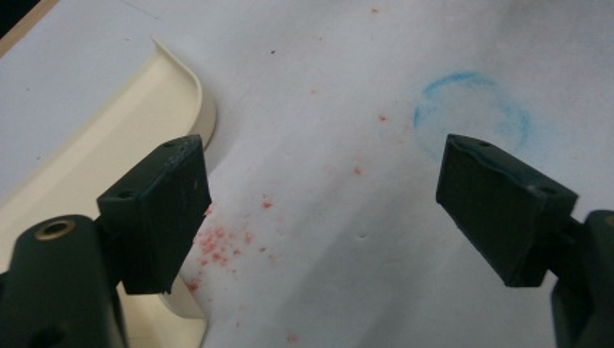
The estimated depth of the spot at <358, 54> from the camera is 17.1cm.
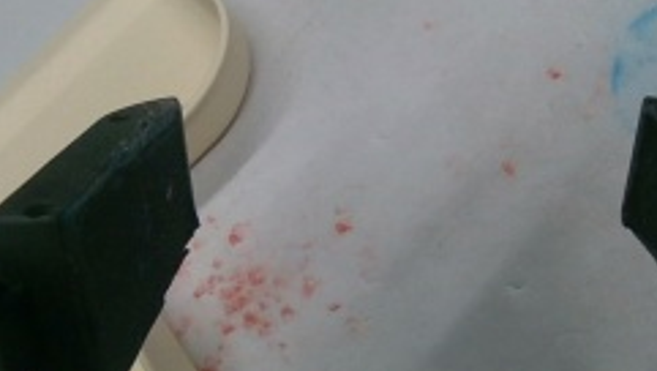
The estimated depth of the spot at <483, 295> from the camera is 13.7cm.
